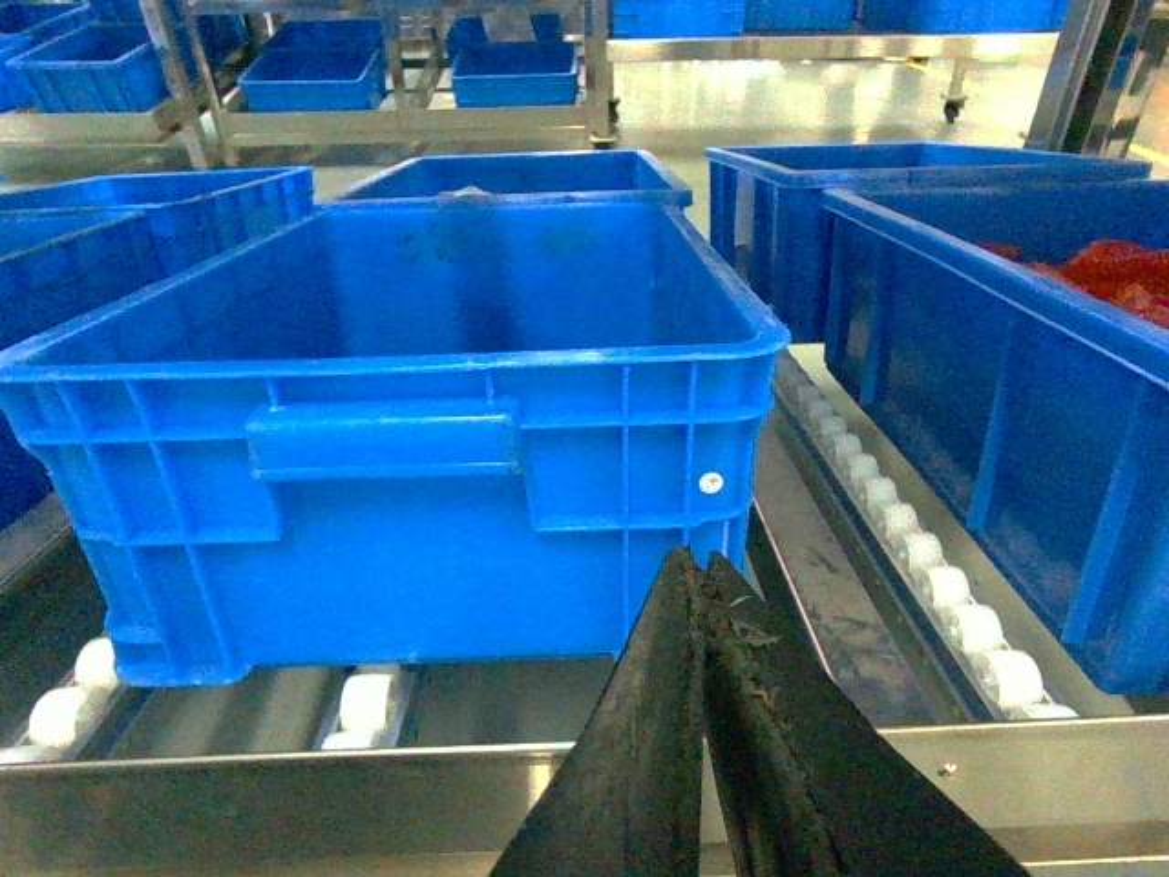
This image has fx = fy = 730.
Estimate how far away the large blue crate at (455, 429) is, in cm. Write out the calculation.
Real size: about 29.4 cm
Edges: (45, 460), (770, 407)
Apparent size = sqrt((770 - 45)^2 + (460 - 407)^2) = 727 px
Depth = focal length * real size / apparent size = 730 * 29.4 / 727 = 29.5 cm
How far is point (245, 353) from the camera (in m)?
0.492
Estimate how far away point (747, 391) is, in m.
0.287
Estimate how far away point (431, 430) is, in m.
0.273
